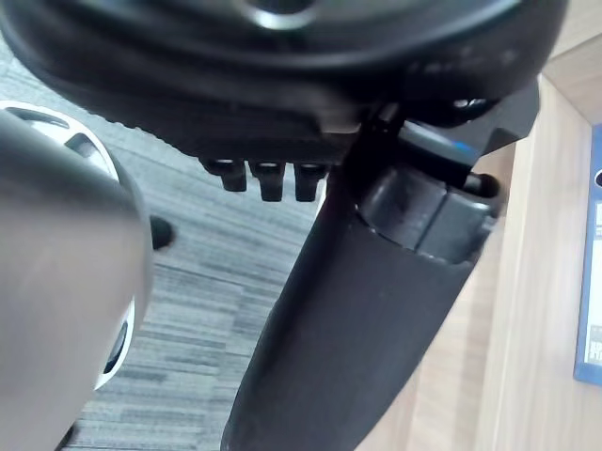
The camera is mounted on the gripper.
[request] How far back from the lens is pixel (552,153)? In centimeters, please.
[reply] Approx. 29.2 cm.
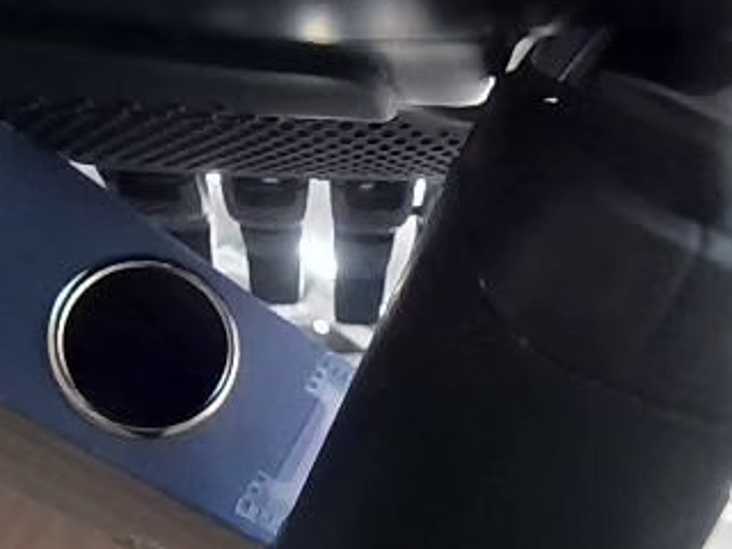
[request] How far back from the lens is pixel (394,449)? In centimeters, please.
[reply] Approx. 5.2 cm.
